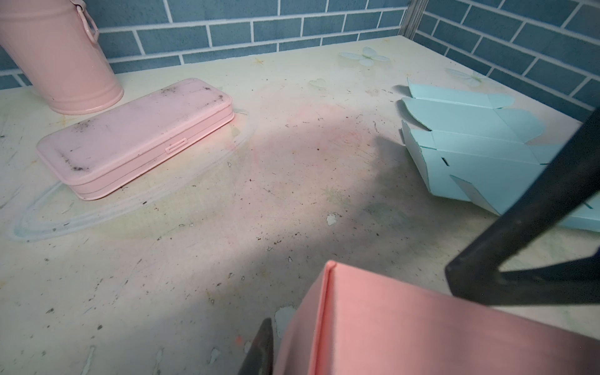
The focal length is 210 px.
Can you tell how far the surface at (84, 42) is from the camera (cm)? Approximately 26.3 cm.
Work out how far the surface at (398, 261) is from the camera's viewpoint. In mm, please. It's about 200 mm away.
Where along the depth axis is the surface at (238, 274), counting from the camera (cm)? I'd say 18.2 cm.
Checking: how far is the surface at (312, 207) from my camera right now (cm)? Close to 23.0 cm.
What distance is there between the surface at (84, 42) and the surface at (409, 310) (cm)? Roughly 42.0 cm in a straight line.
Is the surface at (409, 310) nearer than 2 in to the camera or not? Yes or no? No.
